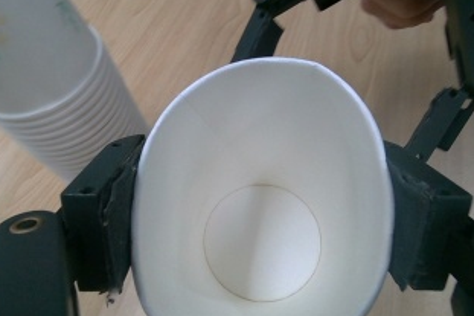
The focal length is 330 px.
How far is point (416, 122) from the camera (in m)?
0.25
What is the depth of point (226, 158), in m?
0.12
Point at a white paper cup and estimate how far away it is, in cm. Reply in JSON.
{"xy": [262, 222], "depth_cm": 12.5}
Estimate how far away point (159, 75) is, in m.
0.30
